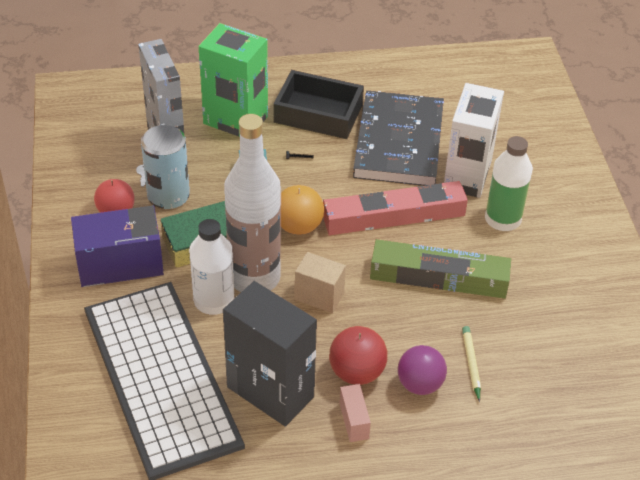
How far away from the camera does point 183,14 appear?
3.210m

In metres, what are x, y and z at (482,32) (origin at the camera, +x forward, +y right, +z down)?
(3.187, 0.429, -0.548)

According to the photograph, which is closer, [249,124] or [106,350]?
[249,124]

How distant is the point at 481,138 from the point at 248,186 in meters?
0.402

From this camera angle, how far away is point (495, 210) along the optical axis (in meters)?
1.827

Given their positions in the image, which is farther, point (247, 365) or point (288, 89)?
point (288, 89)

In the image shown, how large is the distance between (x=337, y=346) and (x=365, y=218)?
27.8 cm

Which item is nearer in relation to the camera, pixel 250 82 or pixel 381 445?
pixel 381 445

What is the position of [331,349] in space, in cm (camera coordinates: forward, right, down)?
(162.2, 1.5, 14.7)

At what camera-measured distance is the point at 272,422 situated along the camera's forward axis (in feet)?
5.254

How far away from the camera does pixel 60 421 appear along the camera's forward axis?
159.4 centimetres

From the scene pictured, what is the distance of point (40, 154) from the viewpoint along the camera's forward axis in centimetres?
194.0

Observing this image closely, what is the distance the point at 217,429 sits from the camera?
1575 millimetres

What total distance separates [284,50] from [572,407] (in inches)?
67.17

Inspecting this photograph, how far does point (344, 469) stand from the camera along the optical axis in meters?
1.555

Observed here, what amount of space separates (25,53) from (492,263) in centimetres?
174.5

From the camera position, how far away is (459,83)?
208.6 cm
